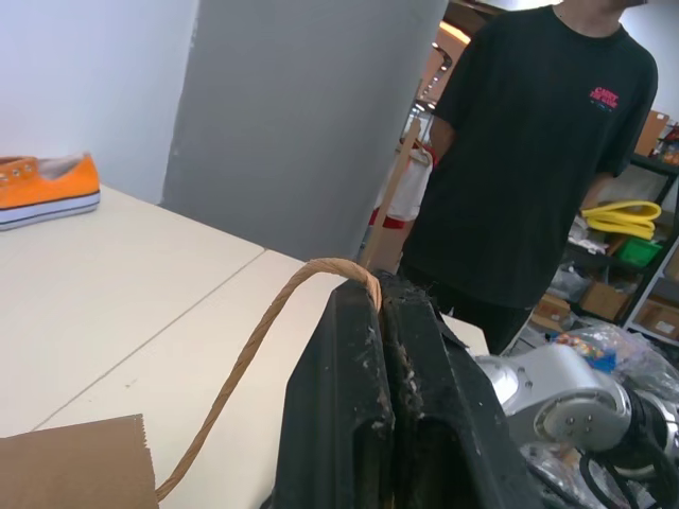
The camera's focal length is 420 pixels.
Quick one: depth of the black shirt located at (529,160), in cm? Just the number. 87.6
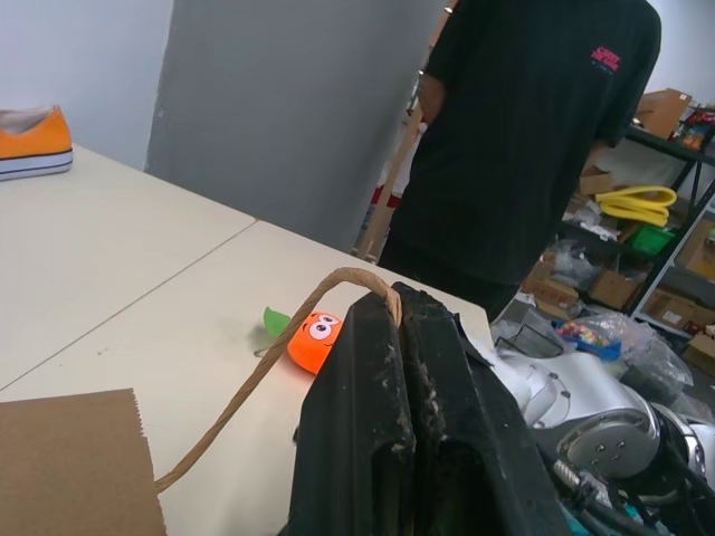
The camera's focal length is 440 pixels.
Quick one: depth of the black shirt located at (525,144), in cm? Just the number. 86.4
